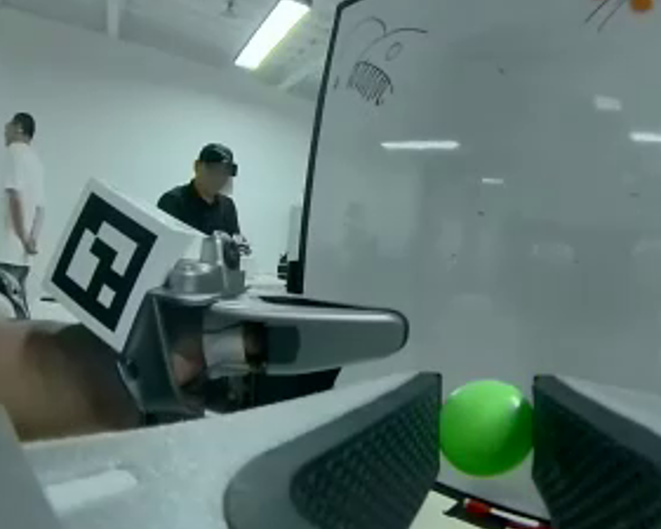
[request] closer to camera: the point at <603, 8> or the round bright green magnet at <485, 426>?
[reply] round bright green magnet at <485, 426>
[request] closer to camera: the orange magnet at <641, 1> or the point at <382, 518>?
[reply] point at <382, 518>
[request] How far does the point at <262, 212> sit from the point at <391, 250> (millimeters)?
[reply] 3352
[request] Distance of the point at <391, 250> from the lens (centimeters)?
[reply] 55.8
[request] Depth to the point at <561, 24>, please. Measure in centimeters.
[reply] 32.5
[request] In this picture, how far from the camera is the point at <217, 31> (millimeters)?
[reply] 2993
